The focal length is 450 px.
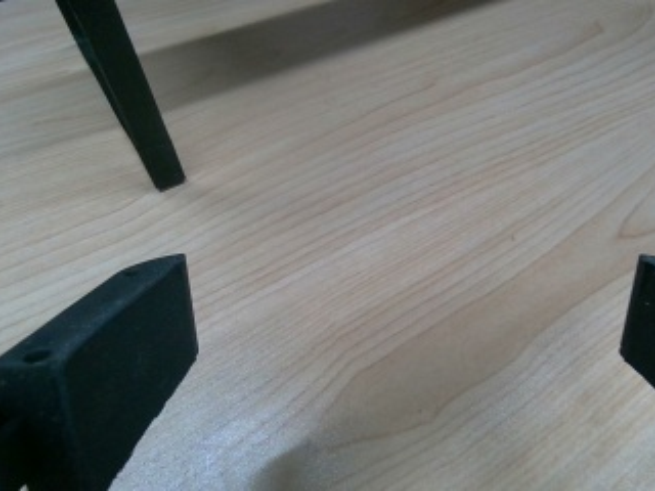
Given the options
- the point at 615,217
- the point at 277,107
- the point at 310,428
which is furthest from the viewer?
the point at 277,107

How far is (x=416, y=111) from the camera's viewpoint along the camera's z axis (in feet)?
0.642

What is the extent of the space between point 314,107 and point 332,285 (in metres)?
0.105

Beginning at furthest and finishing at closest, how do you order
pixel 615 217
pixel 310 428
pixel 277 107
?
pixel 277 107
pixel 615 217
pixel 310 428

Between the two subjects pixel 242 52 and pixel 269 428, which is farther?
pixel 242 52

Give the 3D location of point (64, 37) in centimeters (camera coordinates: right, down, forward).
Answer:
(-16.2, -12.9, 28.7)

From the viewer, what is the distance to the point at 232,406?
0.364ft

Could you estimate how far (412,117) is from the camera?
0.192 meters

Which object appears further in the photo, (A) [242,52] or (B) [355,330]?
(A) [242,52]

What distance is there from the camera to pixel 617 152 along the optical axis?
0.163 meters

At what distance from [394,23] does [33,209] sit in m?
0.212

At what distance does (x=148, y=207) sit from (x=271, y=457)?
0.103 metres

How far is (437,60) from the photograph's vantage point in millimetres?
228

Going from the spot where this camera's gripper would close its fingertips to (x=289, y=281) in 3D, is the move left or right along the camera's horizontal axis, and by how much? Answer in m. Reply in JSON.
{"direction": "left", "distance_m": 0.030}

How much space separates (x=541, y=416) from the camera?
10.0cm

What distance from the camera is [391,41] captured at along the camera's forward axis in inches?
9.73

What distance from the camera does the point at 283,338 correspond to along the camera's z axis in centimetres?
12.3

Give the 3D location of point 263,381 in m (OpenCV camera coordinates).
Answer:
(-0.016, 0.035, 0.114)

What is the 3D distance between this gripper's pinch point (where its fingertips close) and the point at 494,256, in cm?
4.0

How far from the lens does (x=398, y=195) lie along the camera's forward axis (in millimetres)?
158

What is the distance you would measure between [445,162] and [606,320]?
3.18 inches

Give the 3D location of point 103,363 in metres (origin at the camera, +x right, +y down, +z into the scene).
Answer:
(-0.031, 0.016, 0.063)

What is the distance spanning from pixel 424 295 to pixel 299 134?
98 mm

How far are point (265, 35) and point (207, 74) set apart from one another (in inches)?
2.03

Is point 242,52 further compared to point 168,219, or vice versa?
point 242,52

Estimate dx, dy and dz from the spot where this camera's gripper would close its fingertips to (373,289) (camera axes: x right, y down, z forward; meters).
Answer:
(-0.005, 0.005, 0.018)

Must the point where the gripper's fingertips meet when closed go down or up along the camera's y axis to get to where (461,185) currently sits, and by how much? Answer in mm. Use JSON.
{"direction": "up", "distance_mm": 30}
